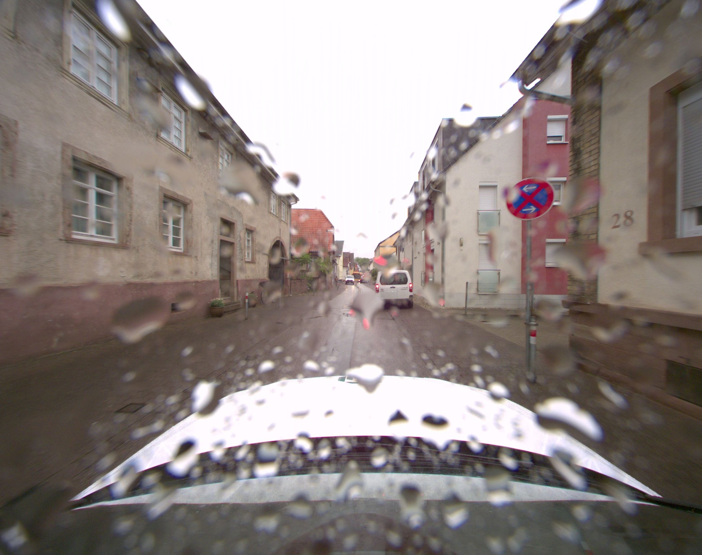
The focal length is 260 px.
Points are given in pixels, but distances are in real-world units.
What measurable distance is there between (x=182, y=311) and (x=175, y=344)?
2.61 metres

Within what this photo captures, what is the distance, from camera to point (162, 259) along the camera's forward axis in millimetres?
6934

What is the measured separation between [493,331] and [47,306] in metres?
9.17

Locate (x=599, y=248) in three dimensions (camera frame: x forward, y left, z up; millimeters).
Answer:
(3948, -3663, 406)

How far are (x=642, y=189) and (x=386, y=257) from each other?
182 feet

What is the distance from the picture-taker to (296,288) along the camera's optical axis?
67.4ft

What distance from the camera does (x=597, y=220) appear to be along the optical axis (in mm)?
3986

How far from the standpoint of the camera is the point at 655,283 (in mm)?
3218

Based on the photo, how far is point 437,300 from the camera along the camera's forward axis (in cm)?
1448

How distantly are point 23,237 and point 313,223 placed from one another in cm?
2862

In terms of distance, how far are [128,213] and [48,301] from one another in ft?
7.80

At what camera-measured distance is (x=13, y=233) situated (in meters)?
3.95

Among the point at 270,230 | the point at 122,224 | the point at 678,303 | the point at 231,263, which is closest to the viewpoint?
the point at 678,303

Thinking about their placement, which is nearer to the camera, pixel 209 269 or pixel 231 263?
pixel 209 269

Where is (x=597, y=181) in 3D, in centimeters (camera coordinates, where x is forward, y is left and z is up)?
(399, -366, 142)

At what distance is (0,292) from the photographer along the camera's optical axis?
378 centimetres

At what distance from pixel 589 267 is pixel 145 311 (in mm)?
9018

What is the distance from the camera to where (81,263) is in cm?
494

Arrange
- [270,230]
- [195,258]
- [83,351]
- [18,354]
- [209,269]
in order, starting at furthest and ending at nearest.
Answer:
[270,230]
[209,269]
[195,258]
[83,351]
[18,354]

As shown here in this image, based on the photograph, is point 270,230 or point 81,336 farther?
point 270,230

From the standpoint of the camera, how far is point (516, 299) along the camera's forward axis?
12638 mm

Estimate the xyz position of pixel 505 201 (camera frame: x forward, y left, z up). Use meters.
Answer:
(3.91, -2.22, 1.09)
